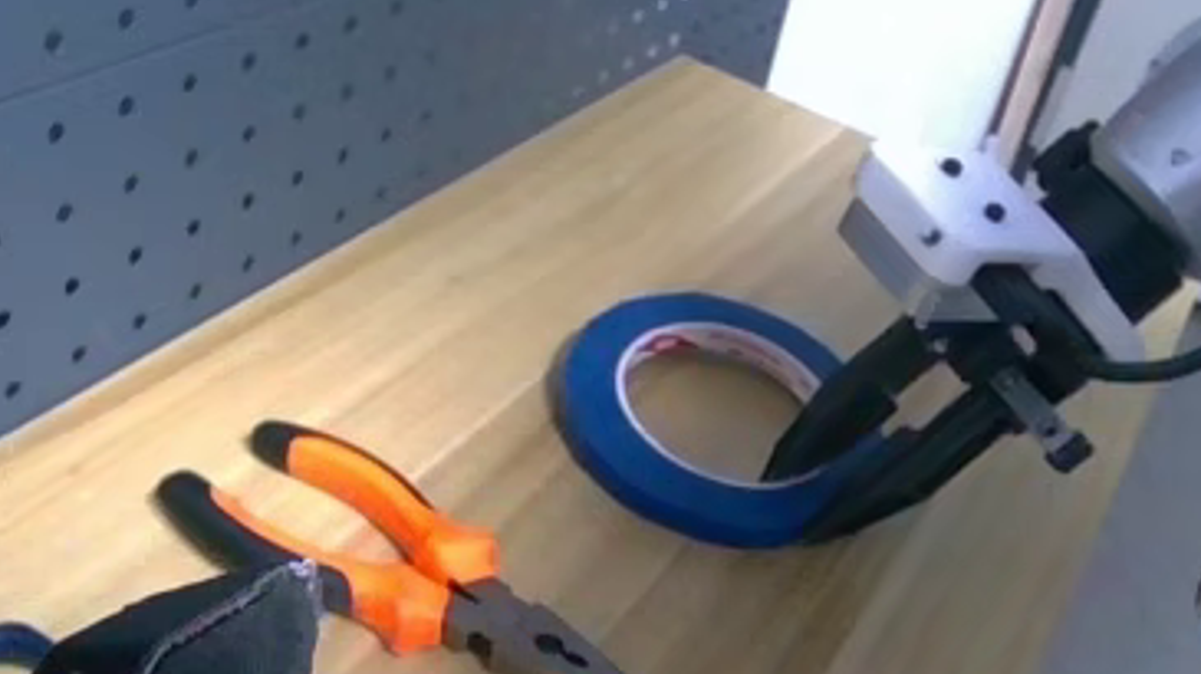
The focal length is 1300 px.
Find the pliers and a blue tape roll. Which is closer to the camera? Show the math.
Pliers: at (435, 600), depth ≈ 35.6 cm
Blue tape roll: at (663, 488), depth ≈ 41.4 cm
Compare the depths: 35.6 < 41.4
Closer to the camera: pliers
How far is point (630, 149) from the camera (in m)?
0.590
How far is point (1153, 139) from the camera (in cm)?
36.1
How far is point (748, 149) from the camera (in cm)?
61.6
